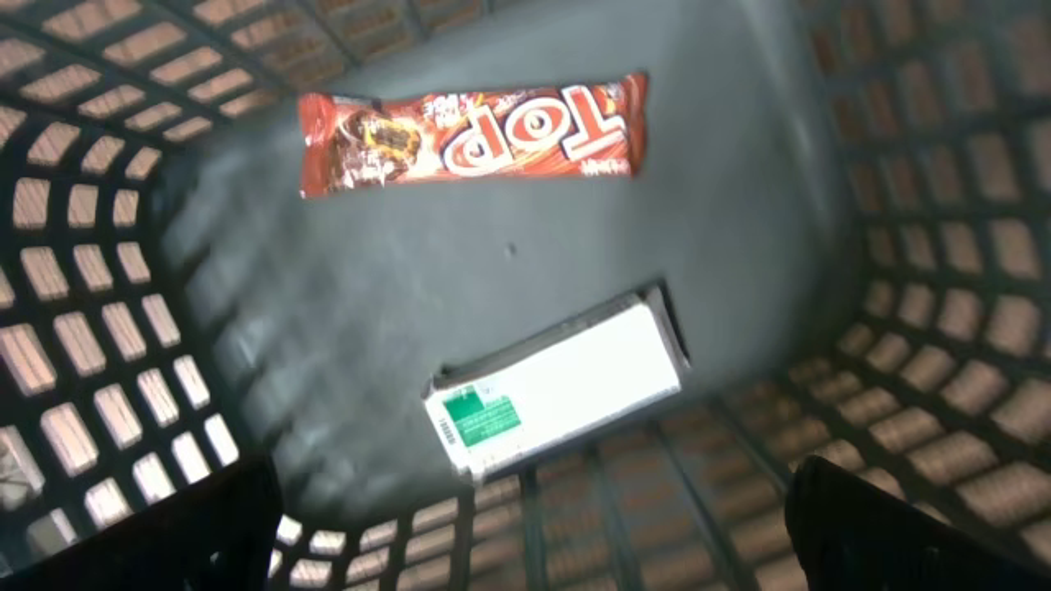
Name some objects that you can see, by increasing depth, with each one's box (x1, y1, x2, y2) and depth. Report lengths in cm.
black plastic basket: [0, 0, 1051, 589], 21.4 cm
white box: [424, 289, 688, 483], 27.0 cm
red chocolate bar: [299, 74, 647, 197], 27.3 cm

